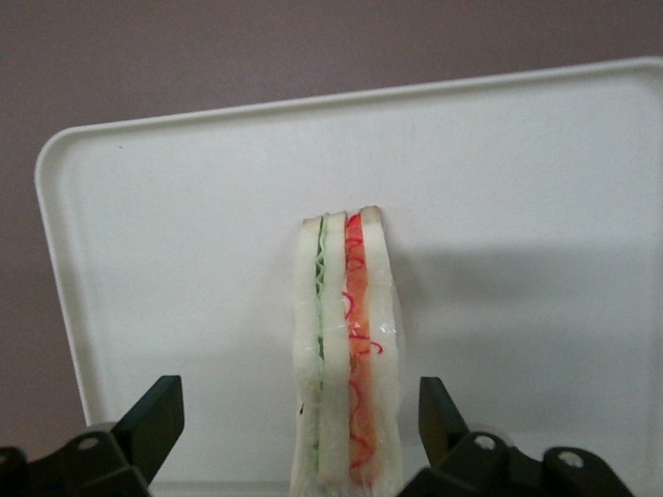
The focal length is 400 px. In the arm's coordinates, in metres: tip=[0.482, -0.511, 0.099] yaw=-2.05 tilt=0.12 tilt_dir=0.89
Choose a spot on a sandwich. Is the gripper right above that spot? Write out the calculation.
Sandwich: at (346, 353)
Where the gripper would land: (312, 361)
Offset right in the picture ~ 0.016 m
Offset up in the picture ~ 0.002 m
Picture right, in the arm's axes = (cos(yaw), sin(yaw)) = (cos(-2.05), sin(-2.05)) = (-0.461, -0.887)
Picture up, in the arm's axes = (-sin(yaw), cos(yaw)) = (0.887, -0.461)
Move = offset right * picture right + offset up * picture up = 0.016 * (-0.461, -0.887) + 0.002 * (0.887, -0.461) = (-0.006, -0.015) m
Goal = tip + move = (0.482, -0.511) + (-0.006, -0.015) = (0.476, -0.526) m
Length of the move = sqrt((-0.006)**2 + (-0.015)**2) = 0.016 m
Lined up (within 0.02 m)? 0.016 < 0.02, so yes
